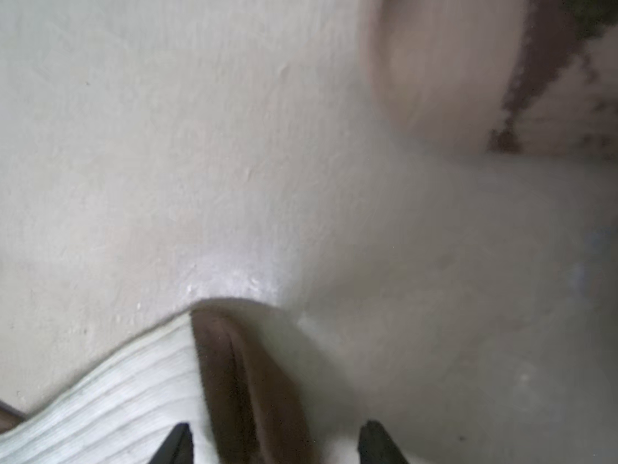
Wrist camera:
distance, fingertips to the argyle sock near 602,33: 4.0 in
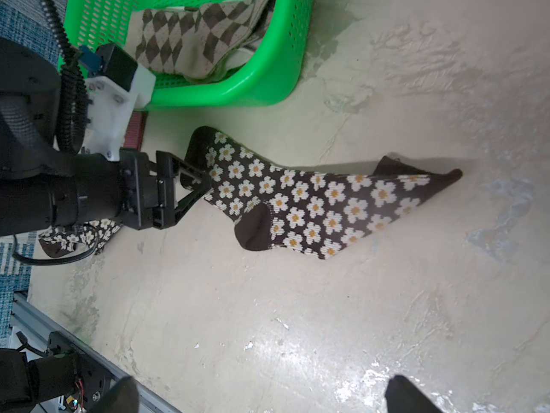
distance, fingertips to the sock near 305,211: 8.4 in
